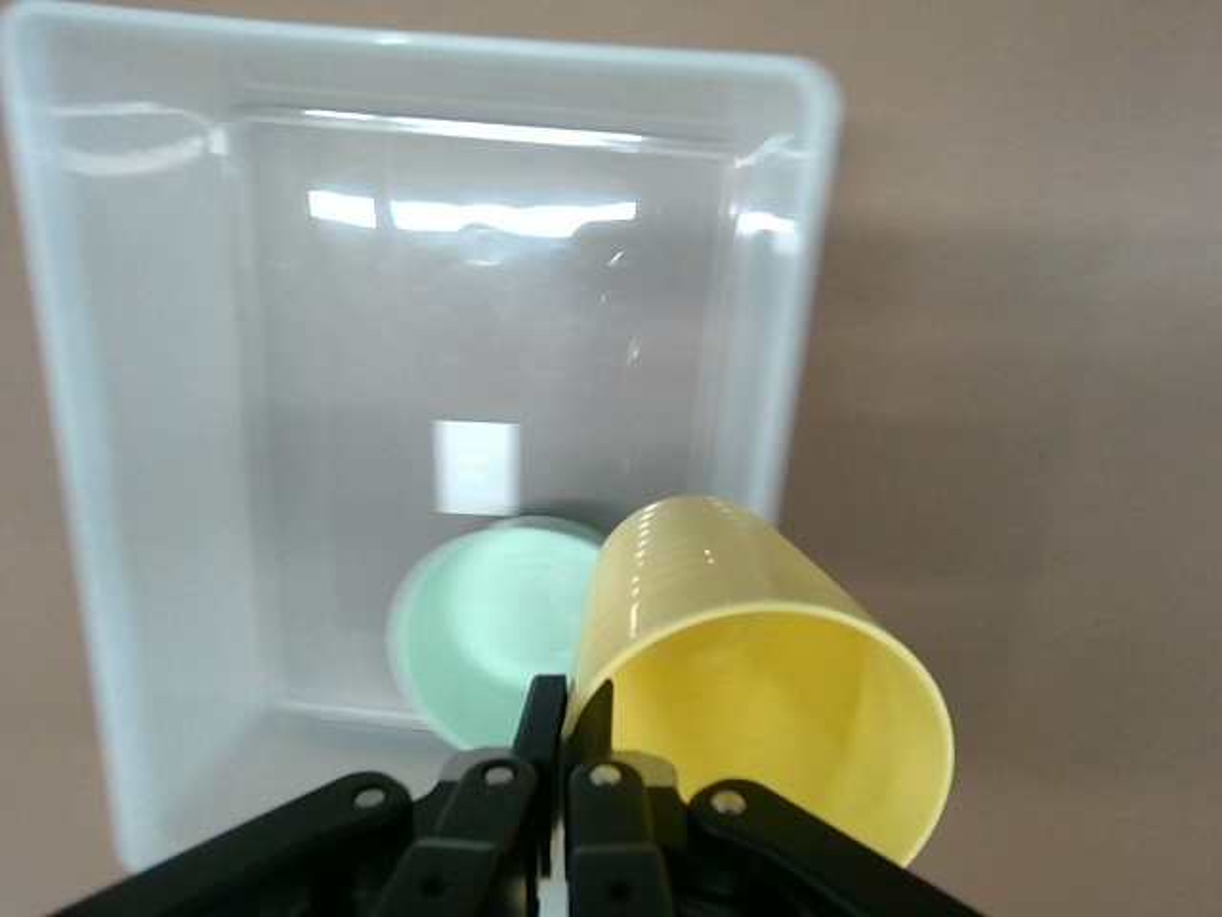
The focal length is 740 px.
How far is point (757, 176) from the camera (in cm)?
30.9
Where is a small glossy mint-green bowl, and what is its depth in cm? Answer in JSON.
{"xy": [485, 616], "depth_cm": 37.2}
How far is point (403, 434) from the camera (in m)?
0.35
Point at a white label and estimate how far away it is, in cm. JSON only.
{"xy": [472, 453], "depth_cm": 35.2}
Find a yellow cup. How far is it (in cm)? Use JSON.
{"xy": [753, 673], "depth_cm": 21.7}
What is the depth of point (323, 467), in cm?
35.7
